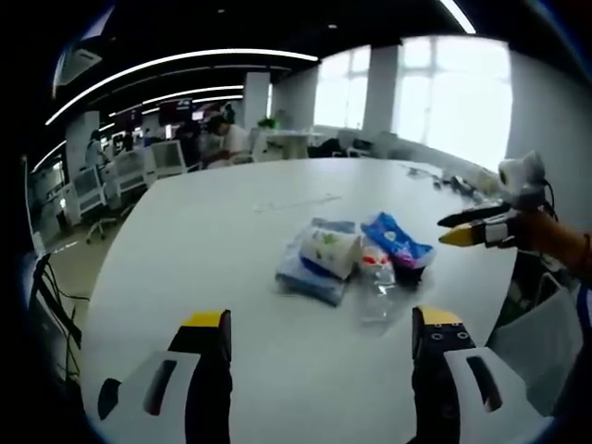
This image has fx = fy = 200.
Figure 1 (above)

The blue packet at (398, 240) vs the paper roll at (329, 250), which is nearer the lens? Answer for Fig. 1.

the paper roll

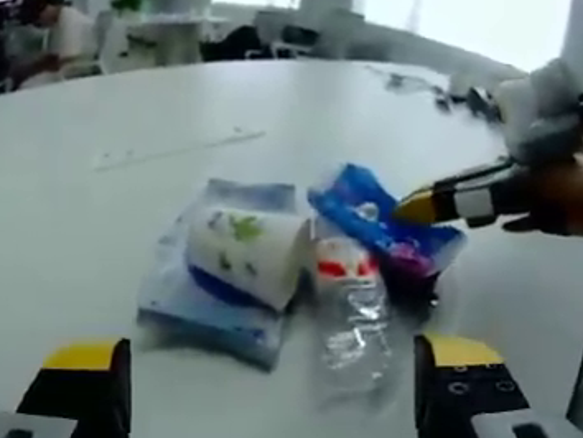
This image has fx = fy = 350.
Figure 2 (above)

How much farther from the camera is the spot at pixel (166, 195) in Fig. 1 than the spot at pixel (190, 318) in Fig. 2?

361 millimeters

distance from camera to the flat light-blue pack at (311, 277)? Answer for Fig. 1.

309 millimeters

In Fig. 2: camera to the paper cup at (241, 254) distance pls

247 millimeters

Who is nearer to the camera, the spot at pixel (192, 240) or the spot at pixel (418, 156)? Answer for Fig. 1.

the spot at pixel (192, 240)

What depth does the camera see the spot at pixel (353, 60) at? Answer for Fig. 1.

2719 millimeters

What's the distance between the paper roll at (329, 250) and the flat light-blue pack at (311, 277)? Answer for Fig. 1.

56 millimeters

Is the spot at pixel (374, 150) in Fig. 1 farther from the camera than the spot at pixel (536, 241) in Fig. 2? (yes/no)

yes

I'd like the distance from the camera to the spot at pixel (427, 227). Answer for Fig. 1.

517 millimeters

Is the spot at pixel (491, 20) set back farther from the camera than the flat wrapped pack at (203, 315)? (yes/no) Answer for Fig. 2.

yes

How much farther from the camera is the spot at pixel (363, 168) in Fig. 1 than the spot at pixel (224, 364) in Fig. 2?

829 millimeters

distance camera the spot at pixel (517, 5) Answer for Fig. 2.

1617 millimeters

